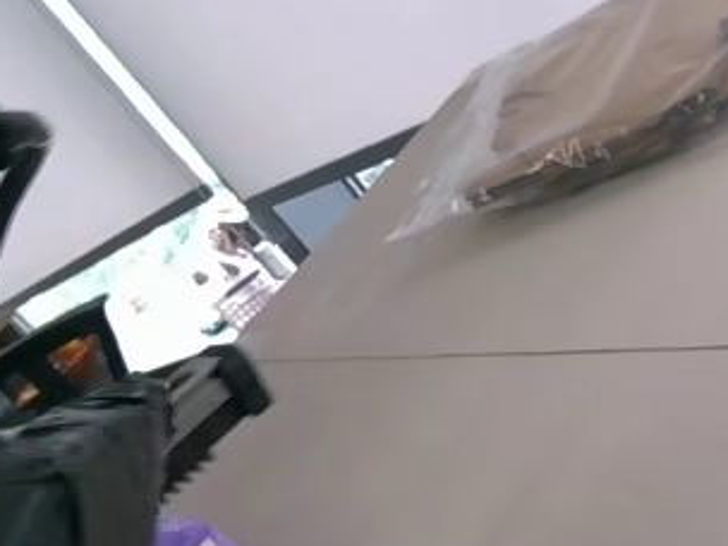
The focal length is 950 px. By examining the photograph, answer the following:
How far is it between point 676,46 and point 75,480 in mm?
468

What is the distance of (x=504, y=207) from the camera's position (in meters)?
0.540

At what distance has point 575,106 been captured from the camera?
515 millimetres

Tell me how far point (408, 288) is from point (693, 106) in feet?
0.638

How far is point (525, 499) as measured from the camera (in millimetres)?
333

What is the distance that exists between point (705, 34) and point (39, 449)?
0.459m

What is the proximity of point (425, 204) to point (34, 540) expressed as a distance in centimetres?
51.6

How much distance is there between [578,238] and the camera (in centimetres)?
47.1

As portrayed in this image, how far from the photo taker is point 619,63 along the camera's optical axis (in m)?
0.517

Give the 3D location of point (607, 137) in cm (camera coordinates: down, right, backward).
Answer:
(-6.7, 12.2, -47.8)

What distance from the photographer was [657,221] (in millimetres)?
432

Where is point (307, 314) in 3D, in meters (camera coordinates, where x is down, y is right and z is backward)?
(0.029, -0.038, -0.645)

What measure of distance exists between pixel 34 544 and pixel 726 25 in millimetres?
465

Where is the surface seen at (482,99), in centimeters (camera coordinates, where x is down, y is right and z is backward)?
(-11.4, 7.9, -63.4)

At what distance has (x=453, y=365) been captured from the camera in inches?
17.75

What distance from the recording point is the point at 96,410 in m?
0.094

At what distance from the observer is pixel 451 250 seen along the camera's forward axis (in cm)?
56.4
